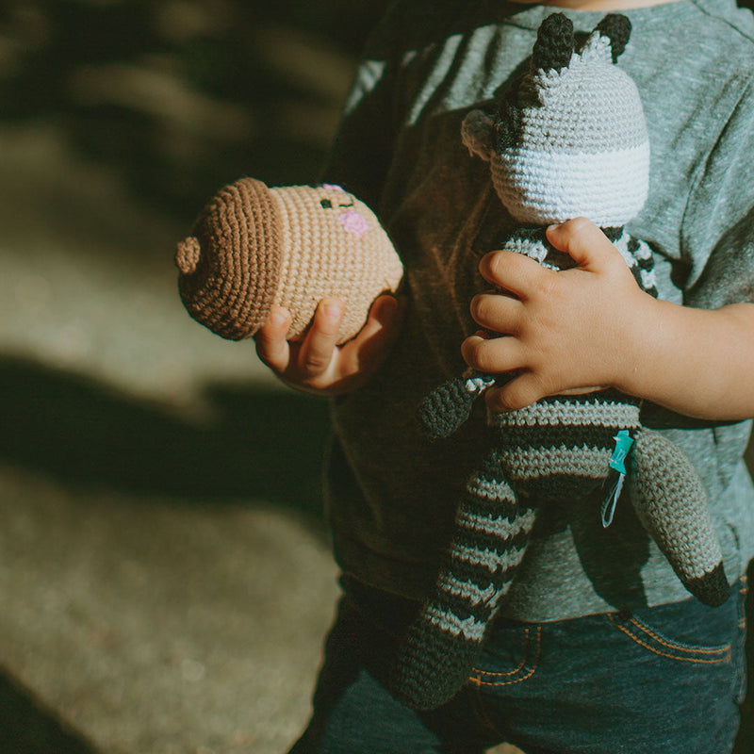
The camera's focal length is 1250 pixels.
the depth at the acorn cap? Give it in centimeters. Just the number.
48.7
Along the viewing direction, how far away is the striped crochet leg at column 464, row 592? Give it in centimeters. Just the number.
46.7
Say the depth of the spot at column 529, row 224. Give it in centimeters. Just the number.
46.1
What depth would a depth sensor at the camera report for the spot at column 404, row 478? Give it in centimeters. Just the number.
54.5
